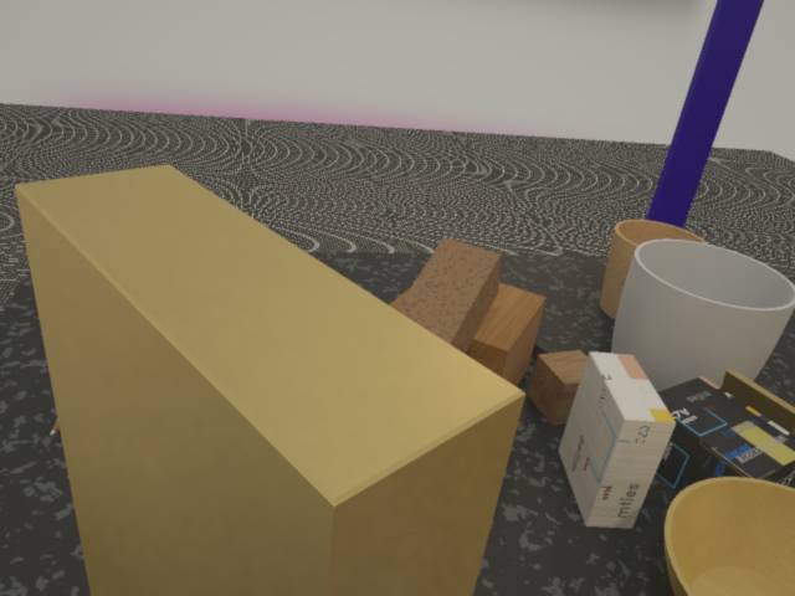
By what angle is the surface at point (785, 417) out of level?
76°
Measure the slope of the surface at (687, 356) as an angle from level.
87°
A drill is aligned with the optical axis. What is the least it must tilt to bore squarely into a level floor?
61°
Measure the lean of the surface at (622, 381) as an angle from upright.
90°
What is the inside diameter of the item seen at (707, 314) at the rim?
126 mm
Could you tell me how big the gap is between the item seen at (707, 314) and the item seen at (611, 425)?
94 mm
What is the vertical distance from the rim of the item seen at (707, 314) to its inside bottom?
102 mm
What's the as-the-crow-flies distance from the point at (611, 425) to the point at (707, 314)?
163 mm
